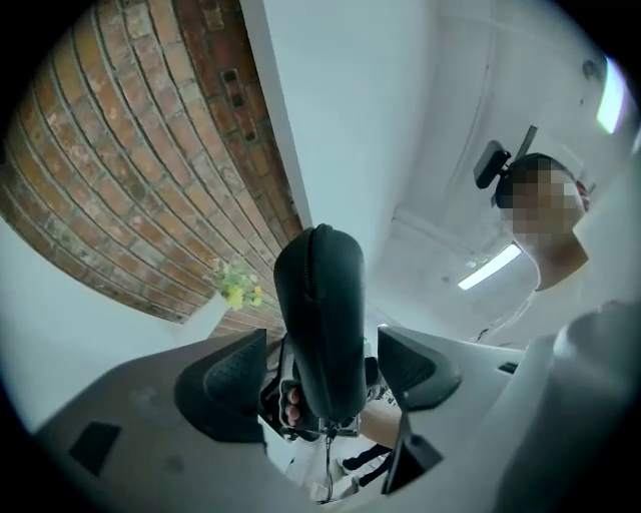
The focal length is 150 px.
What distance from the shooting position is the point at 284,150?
1.353 feet

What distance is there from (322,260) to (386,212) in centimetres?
169.6

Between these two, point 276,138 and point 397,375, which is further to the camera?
point 276,138

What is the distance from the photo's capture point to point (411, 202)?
6.184 feet

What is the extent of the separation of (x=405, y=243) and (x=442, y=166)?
133.8 cm

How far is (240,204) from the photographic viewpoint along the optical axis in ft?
1.579

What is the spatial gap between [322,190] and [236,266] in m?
0.420

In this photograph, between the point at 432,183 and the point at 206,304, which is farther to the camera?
the point at 432,183

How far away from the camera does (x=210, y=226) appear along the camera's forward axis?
43.3 centimetres

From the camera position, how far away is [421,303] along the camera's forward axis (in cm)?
273.7

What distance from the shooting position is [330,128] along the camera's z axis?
0.412 meters

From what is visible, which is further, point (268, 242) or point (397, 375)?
point (268, 242)

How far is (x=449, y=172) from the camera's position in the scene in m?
1.269

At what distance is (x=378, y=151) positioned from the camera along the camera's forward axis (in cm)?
72.3

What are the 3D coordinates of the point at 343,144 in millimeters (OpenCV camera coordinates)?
(74, -422, 500)

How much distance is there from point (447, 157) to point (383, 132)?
119.4 centimetres

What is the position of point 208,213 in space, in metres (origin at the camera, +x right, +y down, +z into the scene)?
(-0.364, -0.132, 0.405)

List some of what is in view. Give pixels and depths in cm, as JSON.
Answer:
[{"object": "case", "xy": [321, 315], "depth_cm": 8.3}]
